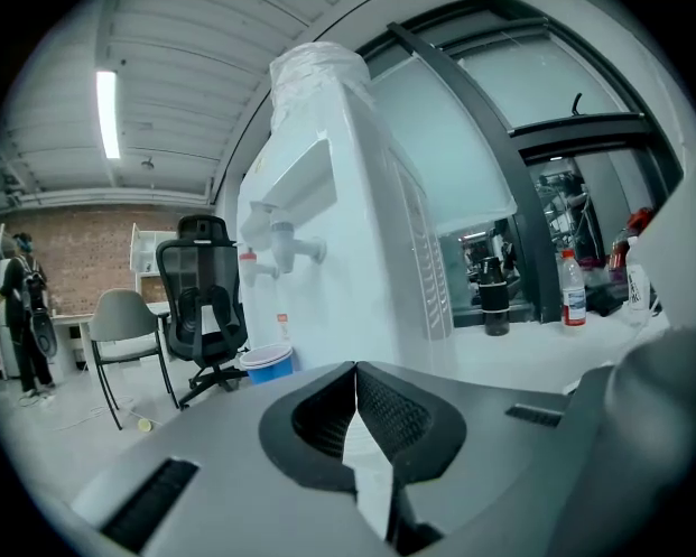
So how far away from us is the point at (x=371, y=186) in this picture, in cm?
11.4
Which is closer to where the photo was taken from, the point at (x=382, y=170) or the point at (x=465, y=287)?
point at (x=382, y=170)
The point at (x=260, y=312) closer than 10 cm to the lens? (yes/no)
No.
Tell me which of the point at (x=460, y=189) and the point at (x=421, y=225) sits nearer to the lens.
point at (x=421, y=225)
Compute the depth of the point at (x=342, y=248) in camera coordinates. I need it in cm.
16.7
